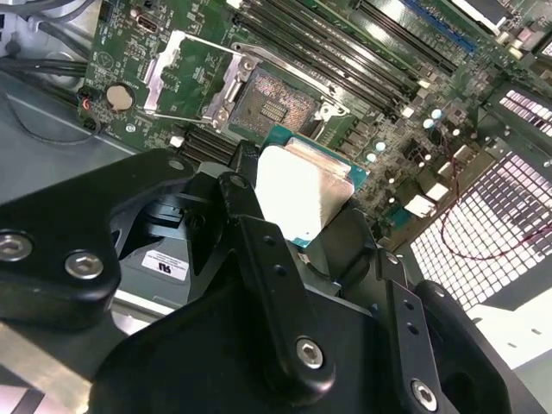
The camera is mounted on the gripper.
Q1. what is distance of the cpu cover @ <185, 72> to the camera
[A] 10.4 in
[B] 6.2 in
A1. [A] 10.4 in

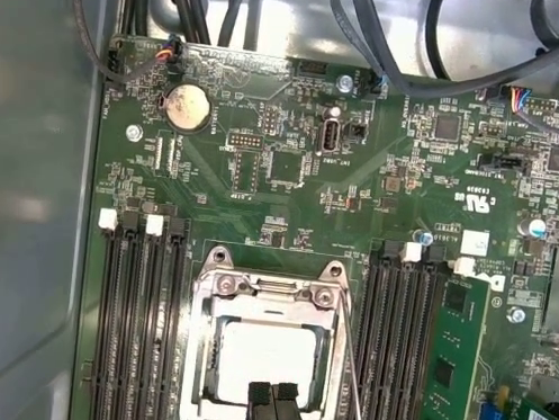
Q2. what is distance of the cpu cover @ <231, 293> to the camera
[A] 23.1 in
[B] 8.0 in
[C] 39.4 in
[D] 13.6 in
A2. [B] 8.0 in

